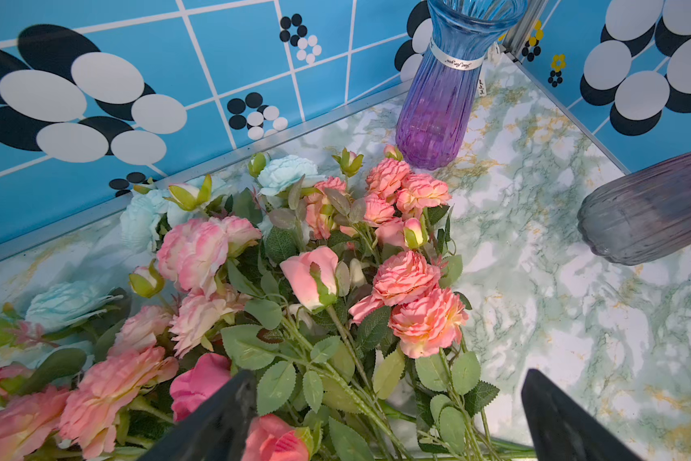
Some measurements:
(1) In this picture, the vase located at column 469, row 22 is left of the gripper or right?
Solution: right
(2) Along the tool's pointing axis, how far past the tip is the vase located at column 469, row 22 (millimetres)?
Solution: 233
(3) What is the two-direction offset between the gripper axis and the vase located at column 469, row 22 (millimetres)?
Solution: right: 76 and up: 132
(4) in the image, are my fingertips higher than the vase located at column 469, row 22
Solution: no
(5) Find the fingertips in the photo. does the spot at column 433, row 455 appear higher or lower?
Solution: lower
